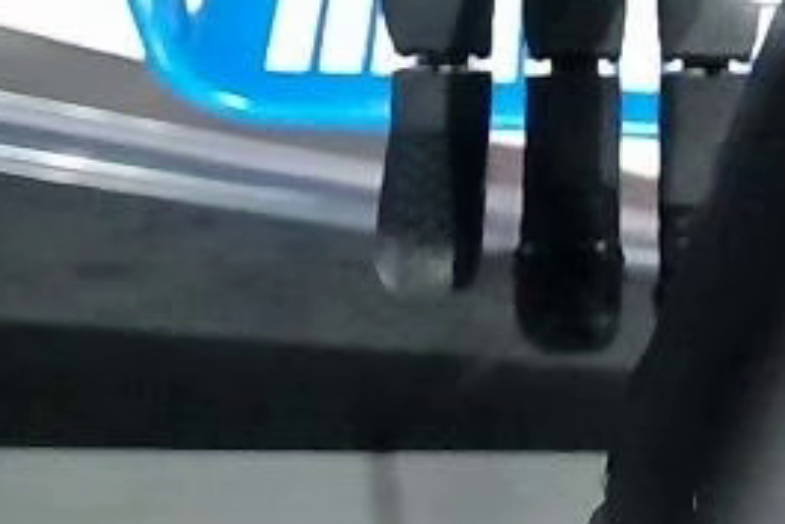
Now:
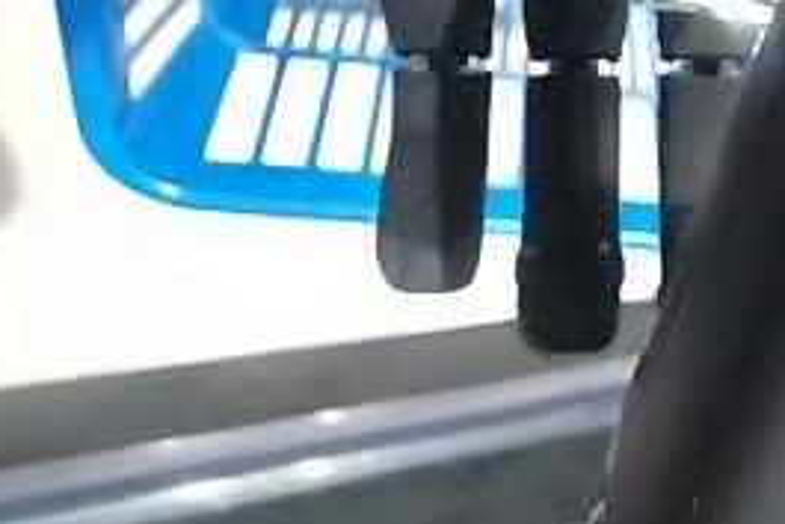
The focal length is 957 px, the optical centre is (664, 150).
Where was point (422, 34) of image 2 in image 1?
moved
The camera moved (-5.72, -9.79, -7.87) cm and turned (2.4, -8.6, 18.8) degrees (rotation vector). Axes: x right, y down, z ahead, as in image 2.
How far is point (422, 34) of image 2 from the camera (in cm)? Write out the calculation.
In image 1: it moved, so can't triangulate
Depth by eye ≈ 14.8 cm
